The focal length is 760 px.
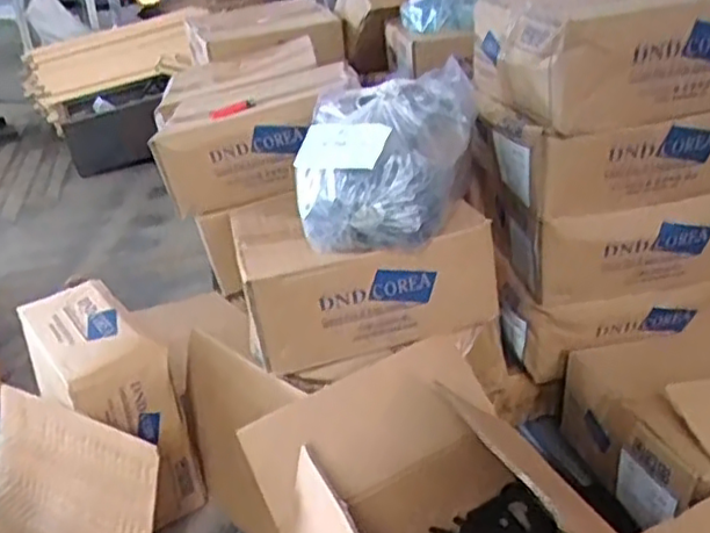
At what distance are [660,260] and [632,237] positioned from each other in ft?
0.171

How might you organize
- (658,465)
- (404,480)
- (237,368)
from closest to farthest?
(658,465) → (404,480) → (237,368)

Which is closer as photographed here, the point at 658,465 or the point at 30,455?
the point at 658,465

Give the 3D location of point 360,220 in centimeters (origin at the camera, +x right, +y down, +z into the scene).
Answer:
(0.6, -5.7, 93.8)

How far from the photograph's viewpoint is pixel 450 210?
1.093 metres

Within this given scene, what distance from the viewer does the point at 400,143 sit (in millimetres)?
958

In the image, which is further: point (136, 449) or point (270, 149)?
point (270, 149)

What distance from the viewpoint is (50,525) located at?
3.403 ft

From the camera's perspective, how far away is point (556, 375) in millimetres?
1122

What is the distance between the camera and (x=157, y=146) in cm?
123.4

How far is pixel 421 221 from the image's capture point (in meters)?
0.938

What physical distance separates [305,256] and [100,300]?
0.408 metres

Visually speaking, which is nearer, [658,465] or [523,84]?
[658,465]

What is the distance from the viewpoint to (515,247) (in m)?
1.149

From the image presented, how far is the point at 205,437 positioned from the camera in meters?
1.183

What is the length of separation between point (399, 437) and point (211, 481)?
0.364 meters

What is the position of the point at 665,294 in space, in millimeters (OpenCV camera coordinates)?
(415, 37, 1018)

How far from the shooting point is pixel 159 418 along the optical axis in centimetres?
106.7

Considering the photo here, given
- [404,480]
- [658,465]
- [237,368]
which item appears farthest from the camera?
[237,368]

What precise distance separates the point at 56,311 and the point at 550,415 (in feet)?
2.555

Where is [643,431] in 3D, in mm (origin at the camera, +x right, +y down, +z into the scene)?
(344, 197, 909)

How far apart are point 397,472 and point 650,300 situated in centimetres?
41.0

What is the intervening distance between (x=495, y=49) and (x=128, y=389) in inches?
28.47
